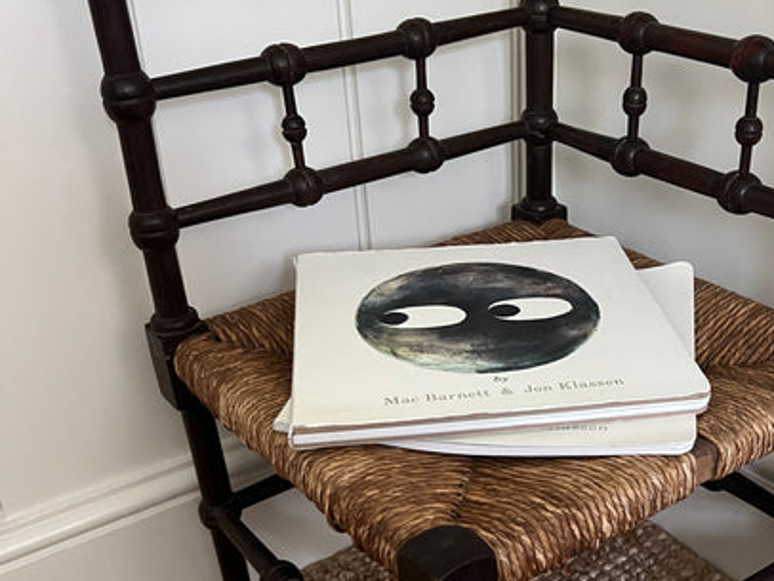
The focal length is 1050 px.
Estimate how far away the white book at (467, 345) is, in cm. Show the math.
Endpoints: (292, 345), (692, 345)
True span ≈ 25.1 cm
Apparent span = 692 − 292 = 400 px
Depth = focal length × true span ÷ apparent span = 1050 × 25.1 ÷ 400 = 65.9 cm
